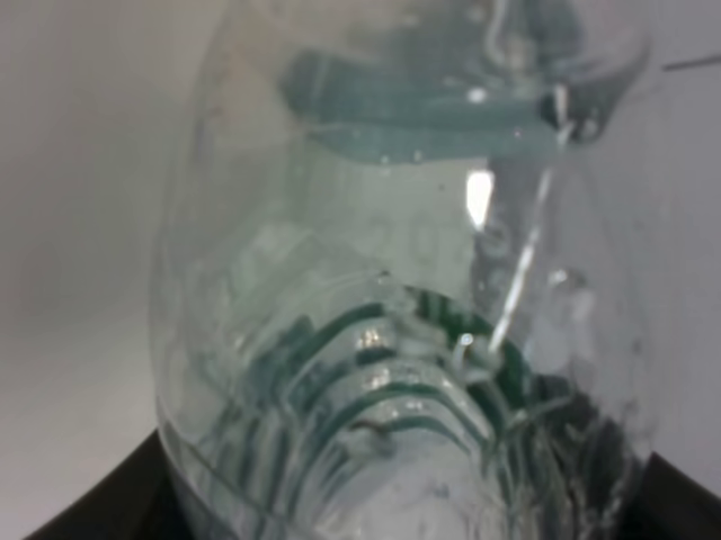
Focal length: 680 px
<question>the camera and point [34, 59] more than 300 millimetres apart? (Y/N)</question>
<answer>N.</answer>
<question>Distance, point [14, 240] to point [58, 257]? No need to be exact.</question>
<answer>13 millimetres</answer>
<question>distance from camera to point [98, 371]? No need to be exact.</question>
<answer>About 215 millimetres from the camera.</answer>
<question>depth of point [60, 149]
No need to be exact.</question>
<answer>I'd say 206 millimetres.</answer>
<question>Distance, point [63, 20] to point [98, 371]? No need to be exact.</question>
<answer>Straight line: 107 millimetres.</answer>
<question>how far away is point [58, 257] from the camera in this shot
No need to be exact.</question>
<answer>Around 206 millimetres.</answer>
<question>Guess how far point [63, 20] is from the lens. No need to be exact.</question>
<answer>It's about 208 millimetres away.</answer>
